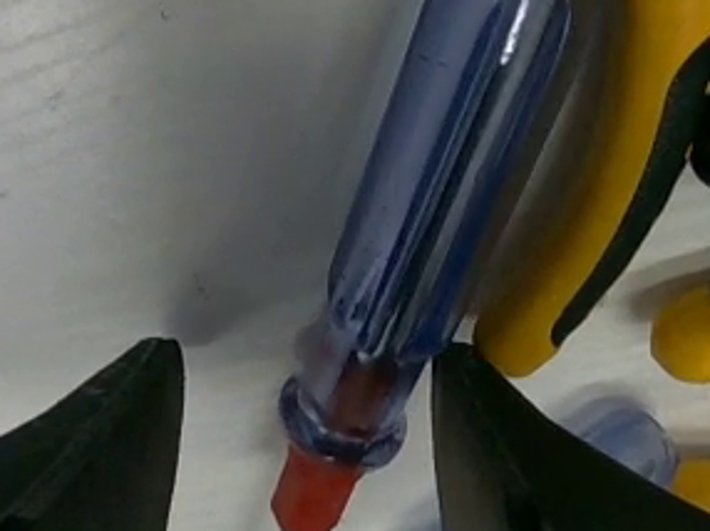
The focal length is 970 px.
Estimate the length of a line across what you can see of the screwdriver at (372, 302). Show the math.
Actual size ≈ 1.9 cm
Edges: (328, 284), (452, 335)
Size in pixels = √((452 - 328)² + (335 - 284)²) = 134 px
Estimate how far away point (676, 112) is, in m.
0.115
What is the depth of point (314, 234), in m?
0.140
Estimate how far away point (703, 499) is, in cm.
16.1
